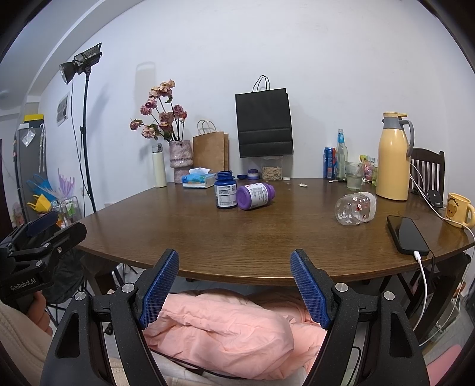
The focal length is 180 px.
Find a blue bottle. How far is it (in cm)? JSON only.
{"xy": [226, 190], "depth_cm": 48.5}
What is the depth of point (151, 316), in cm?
6.4
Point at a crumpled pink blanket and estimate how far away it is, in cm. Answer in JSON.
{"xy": [220, 324], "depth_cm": 20.8}
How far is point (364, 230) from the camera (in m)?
0.304
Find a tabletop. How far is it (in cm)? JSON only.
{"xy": [237, 246], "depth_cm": 30.3}
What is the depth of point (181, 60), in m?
0.853
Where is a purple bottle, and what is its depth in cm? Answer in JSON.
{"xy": [256, 196], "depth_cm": 46.2}
